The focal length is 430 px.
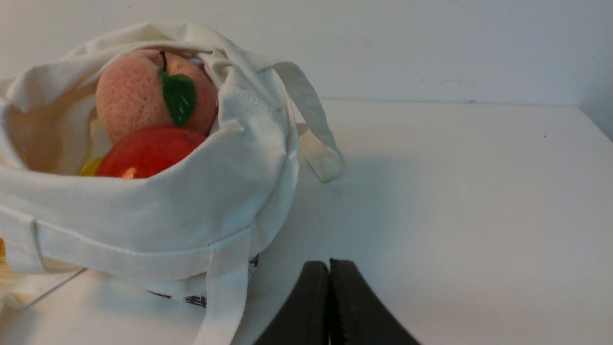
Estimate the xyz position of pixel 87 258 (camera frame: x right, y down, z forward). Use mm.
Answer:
(-121, 41, 232)

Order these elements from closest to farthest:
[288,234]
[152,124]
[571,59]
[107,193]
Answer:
1. [107,193]
2. [152,124]
3. [288,234]
4. [571,59]

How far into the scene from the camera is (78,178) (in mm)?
215

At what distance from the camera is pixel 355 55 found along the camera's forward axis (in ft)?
1.782

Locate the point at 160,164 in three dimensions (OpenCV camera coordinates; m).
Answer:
(-0.084, -0.009, 0.236)

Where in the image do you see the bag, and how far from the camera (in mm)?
(158, 216), 216 mm

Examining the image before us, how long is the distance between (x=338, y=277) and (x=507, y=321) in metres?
0.231

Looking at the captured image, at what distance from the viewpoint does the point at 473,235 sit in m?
0.360

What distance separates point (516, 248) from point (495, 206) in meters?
0.056

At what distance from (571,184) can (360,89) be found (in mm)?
269

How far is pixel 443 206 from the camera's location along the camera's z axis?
39.3 centimetres

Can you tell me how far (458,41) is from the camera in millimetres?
521

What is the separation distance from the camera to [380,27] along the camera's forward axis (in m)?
0.519

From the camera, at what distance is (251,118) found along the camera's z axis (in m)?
0.287

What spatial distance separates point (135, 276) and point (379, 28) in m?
0.408

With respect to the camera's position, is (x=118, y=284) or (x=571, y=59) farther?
(x=571, y=59)

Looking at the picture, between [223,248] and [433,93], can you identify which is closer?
[223,248]

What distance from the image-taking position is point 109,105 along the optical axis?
0.268m
